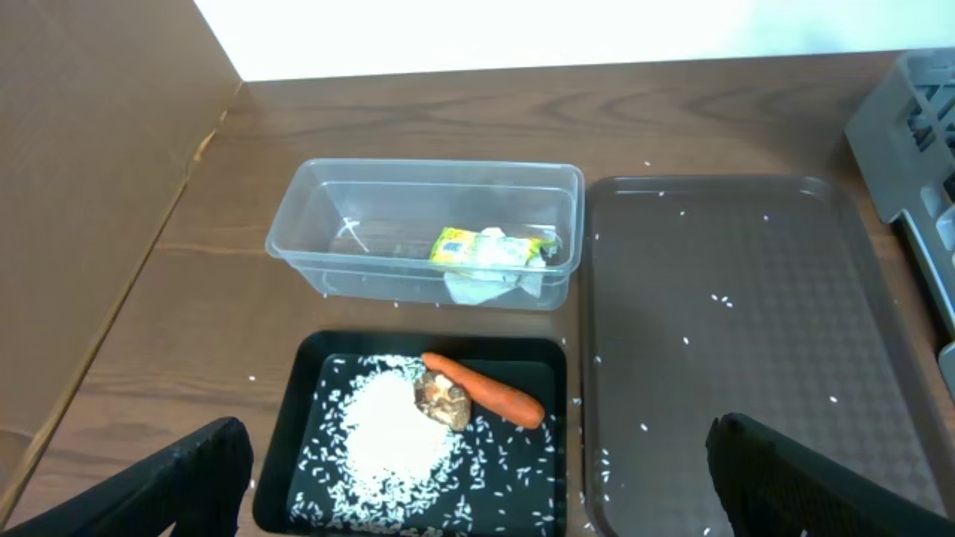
Q1. What distance along the pointing axis separates the jaws from the carrot at (493, 394)?
[A] 121 centimeters
[B] 59 centimeters
[C] 29 centimeters
A1. C

Q2. From the jaws, how far left or right is the carrot at (493, 394)? Round it.
A2. 1 centimeter right

